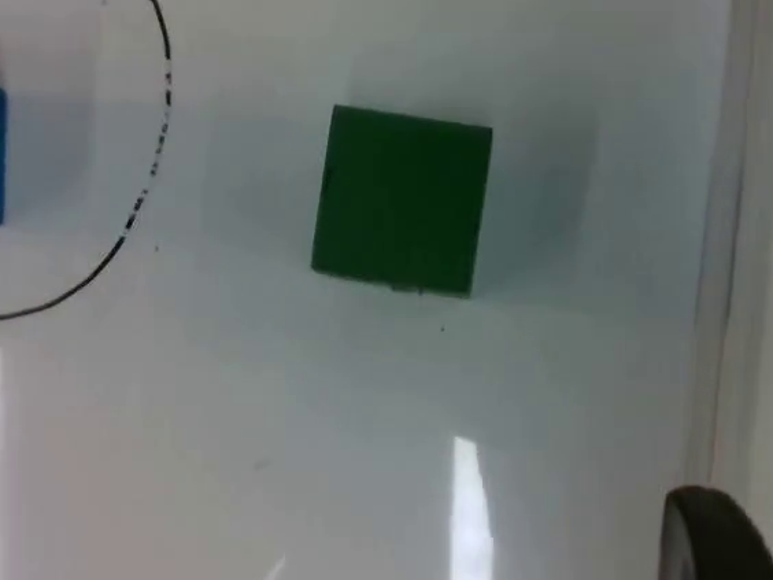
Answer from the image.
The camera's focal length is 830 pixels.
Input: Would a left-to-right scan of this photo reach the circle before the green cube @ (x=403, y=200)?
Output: yes
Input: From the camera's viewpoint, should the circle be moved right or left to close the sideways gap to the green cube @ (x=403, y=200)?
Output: right
